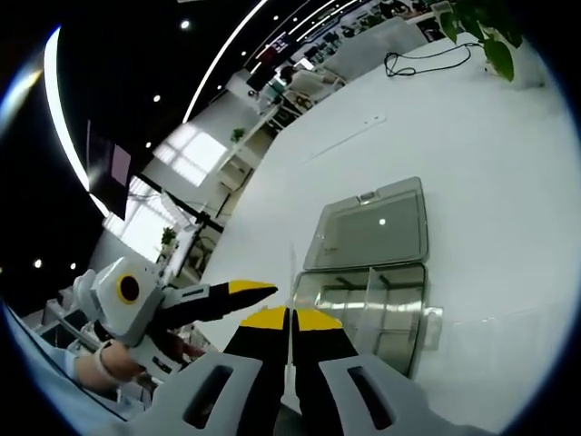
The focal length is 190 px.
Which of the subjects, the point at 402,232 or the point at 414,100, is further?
the point at 414,100

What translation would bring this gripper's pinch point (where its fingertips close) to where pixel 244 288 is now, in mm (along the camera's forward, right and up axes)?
(58, -51, -6)

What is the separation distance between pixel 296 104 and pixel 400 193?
12.568 ft

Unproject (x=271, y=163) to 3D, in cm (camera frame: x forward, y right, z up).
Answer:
(85.5, -8.8, 27.1)

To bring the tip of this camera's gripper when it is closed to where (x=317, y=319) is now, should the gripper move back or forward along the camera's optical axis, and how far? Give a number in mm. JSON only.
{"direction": "back", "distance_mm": 29}

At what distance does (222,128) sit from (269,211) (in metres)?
5.455

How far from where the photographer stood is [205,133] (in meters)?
4.626

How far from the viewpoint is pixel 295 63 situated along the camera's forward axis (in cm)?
194.1

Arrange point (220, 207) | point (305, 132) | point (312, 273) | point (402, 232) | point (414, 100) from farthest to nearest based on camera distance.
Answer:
point (220, 207)
point (305, 132)
point (414, 100)
point (312, 273)
point (402, 232)

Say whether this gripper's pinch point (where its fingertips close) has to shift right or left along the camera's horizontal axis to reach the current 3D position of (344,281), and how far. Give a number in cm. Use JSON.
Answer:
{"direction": "right", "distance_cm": 6.1}

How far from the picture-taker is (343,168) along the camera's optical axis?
0.389m

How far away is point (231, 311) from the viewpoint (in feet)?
0.602

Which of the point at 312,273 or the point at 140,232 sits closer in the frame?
the point at 312,273

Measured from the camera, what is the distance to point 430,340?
0.386 ft

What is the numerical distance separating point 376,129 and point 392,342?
417 mm

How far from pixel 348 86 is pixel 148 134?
15.579 feet

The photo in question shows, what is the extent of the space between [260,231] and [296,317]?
0.431m

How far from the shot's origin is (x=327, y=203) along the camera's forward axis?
0.366 metres

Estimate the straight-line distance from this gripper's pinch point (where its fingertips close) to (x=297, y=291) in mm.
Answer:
111

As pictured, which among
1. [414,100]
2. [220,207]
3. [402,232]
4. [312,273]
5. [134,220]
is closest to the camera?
[402,232]

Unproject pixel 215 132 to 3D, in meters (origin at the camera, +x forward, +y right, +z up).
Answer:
(4.775, -2.156, 2.567)

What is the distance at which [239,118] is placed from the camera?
16.813 feet

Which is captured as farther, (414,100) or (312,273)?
(414,100)

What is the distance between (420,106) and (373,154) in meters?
0.174

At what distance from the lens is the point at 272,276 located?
1.190 feet

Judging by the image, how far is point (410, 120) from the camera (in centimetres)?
29.8

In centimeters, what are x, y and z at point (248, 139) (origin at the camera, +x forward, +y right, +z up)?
(356.0, -86.1, 166.2)
